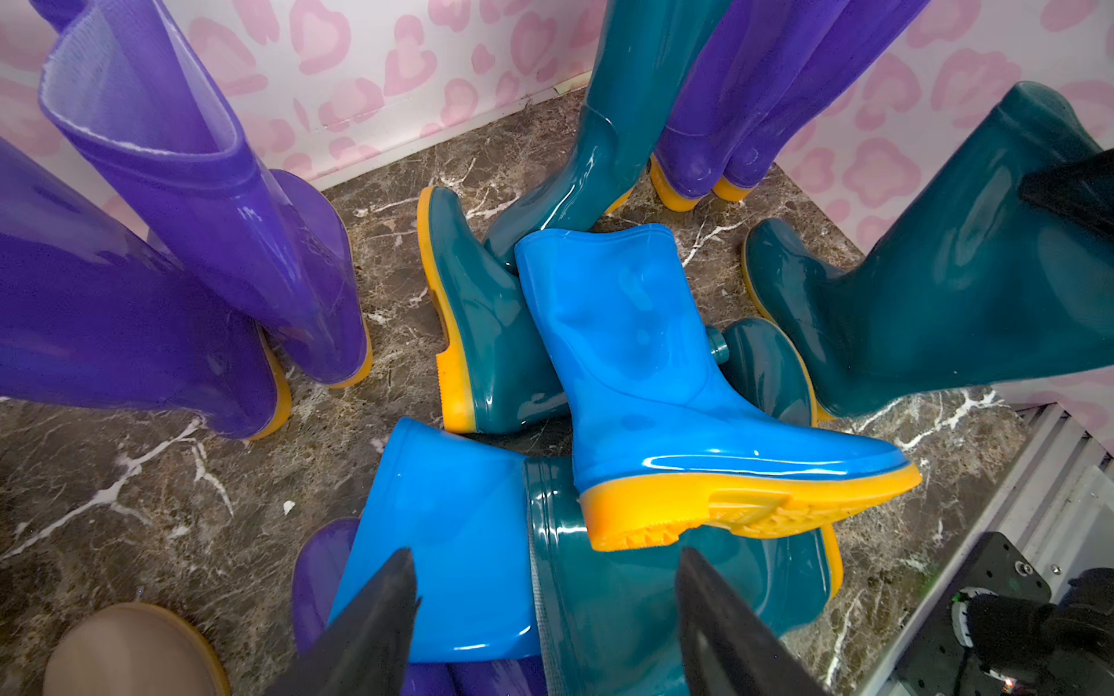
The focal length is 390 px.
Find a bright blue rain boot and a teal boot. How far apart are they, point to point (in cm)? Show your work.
Bright blue rain boot: at (447, 499), depth ≈ 30.1 cm
Teal boot: at (976, 298), depth ≈ 29.4 cm
Gap across the image ≈ 42.8 cm
Depth gap = 30.1 - 29.4 = 0.7 cm
Distance = sqrt(gap across the image^2 + depth gap^2) = sqrt(42.8^2 + 0.7^2) = 42.8 cm
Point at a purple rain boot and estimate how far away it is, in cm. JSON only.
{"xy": [129, 95], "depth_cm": 15.0}
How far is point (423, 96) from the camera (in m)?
0.49
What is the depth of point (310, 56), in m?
0.39
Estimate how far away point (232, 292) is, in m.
0.21
